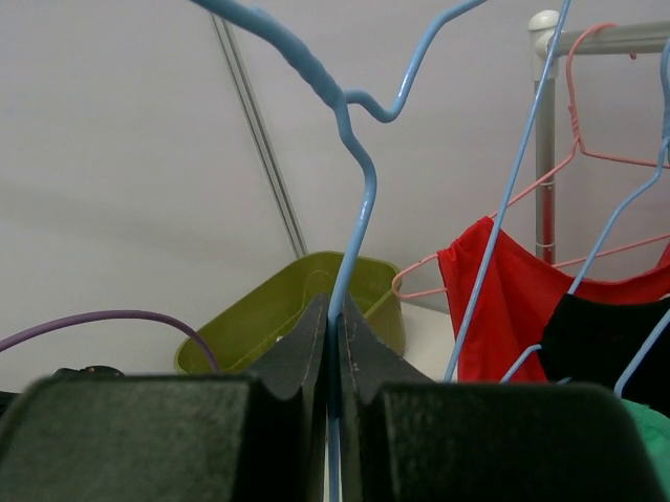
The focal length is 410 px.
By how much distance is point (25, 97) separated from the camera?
67.3cm

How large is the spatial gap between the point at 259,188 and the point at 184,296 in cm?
32.2

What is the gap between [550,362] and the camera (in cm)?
28.9

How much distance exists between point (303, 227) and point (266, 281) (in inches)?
12.11

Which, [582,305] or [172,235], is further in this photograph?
[172,235]

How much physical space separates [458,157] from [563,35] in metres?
0.307

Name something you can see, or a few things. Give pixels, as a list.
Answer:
- hanger (368, 199)

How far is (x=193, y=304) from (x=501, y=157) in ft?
2.347

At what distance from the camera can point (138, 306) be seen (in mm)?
854

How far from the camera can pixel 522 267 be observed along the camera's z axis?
0.419 m

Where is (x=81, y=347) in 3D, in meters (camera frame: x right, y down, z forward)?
(-0.493, 0.187, 0.785)

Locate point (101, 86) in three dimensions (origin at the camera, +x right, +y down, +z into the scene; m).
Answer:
(-0.430, -0.303, 0.750)

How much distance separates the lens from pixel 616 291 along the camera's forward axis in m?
0.428

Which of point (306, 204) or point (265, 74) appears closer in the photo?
point (265, 74)

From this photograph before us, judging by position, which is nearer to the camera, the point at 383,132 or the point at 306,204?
the point at 383,132

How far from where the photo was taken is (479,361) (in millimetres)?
460

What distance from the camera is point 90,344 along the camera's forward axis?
797 millimetres

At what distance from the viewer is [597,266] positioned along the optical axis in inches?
24.63
